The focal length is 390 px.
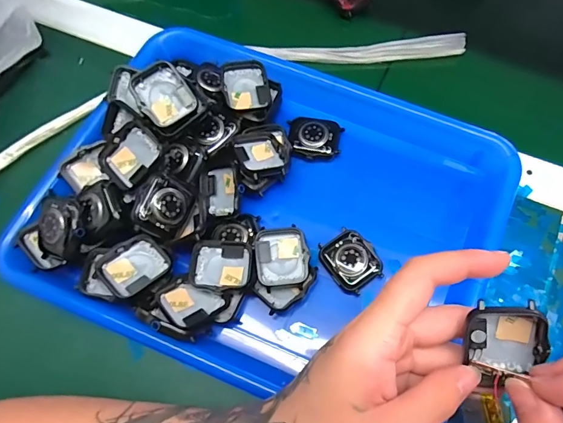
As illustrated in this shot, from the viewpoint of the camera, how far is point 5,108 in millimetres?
404

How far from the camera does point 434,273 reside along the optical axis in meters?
0.168

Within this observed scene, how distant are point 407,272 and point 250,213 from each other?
16.8 cm

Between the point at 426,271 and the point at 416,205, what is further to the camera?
the point at 416,205

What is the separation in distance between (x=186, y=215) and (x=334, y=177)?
0.124 m

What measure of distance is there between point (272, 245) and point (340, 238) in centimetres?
5.2

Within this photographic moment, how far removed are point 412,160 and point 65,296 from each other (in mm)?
282

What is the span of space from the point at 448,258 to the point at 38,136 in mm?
353

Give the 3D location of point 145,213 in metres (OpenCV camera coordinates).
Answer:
(-0.091, 0.003, 0.287)

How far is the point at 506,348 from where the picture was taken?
7.06 inches

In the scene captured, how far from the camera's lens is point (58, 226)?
0.966 feet

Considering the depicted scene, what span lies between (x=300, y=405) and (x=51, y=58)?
395 millimetres

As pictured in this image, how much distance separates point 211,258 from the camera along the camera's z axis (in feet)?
0.975

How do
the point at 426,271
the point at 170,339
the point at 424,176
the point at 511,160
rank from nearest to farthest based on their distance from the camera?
the point at 426,271 < the point at 170,339 < the point at 511,160 < the point at 424,176

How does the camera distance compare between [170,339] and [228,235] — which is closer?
[170,339]

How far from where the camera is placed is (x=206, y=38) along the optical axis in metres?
0.388

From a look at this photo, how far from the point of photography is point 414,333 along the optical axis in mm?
180

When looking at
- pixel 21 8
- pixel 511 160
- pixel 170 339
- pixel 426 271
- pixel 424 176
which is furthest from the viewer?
pixel 21 8

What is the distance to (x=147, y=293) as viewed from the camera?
284mm

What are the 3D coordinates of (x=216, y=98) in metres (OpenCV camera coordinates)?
(-0.050, -0.091, 0.347)

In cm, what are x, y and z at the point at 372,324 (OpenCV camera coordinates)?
(4.0, 5.0, 16.4)

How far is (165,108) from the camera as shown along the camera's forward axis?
326 mm

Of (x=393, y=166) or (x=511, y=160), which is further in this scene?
(x=393, y=166)
